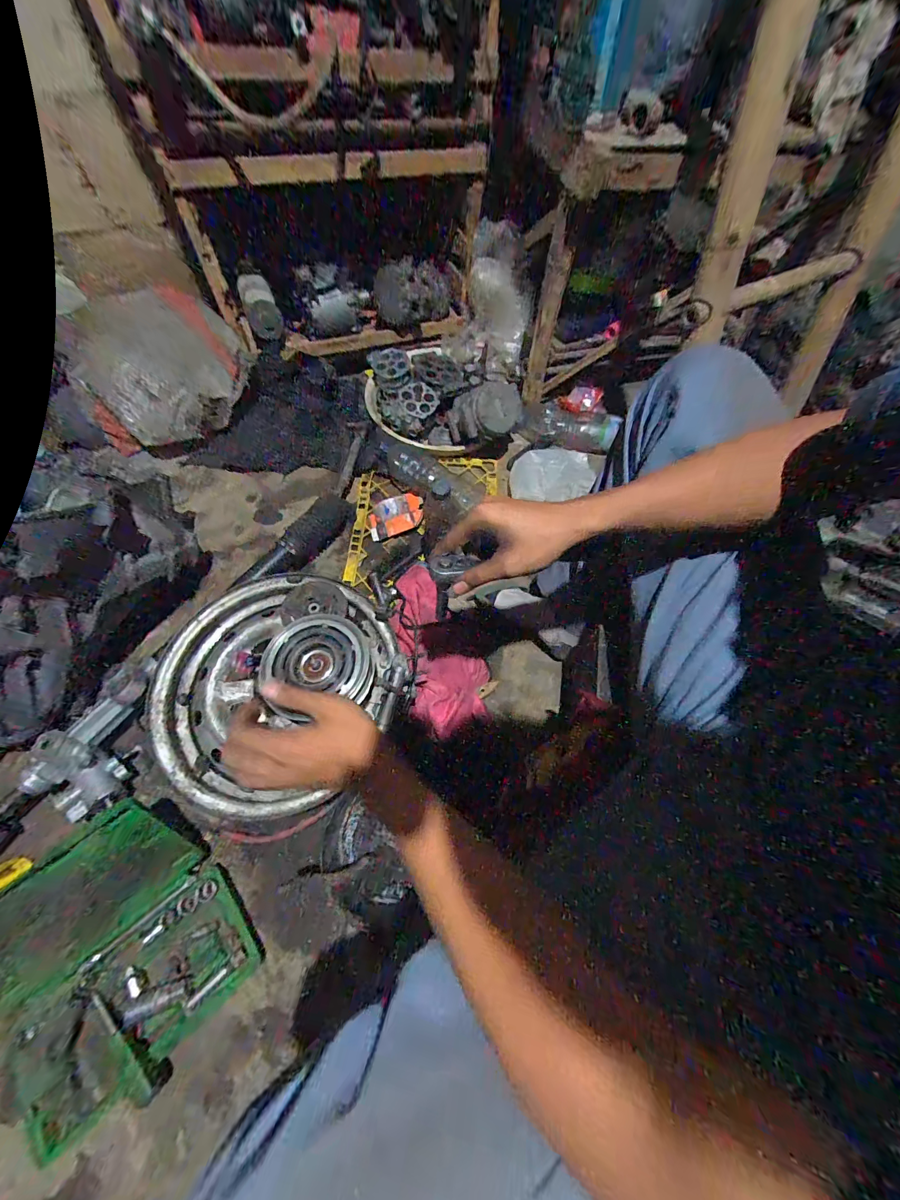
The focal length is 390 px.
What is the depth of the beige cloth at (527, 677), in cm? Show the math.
Endpoints: (526, 642), (526, 720)
Physical size ≈ 15.4 cm
Size in pixels = 720 − 642 = 78 px
Depth = focal length × physical size / size in pixels = 390 × 15.4 / 78 = 77.0 cm
